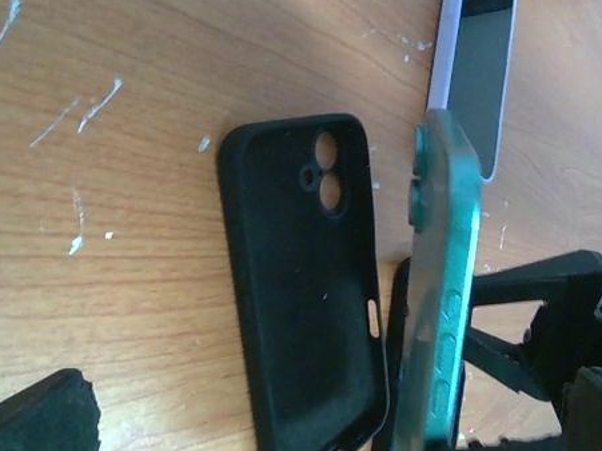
Left or right: which way does the teal phone at (442, 314) travel to reach the open black phone case at (301, 314) in this shot? left
Which horizontal direction in the frame leads the open black phone case at (301, 314) to the white-edged phone at (479, 35)? right
To reach the teal phone at (442, 314) in this image, which way should the white-edged phone at (479, 35) go vertically? down
Moving the white-edged phone at (479, 35) toward the open black phone case at (301, 314): up or down, as seen in the picture? down
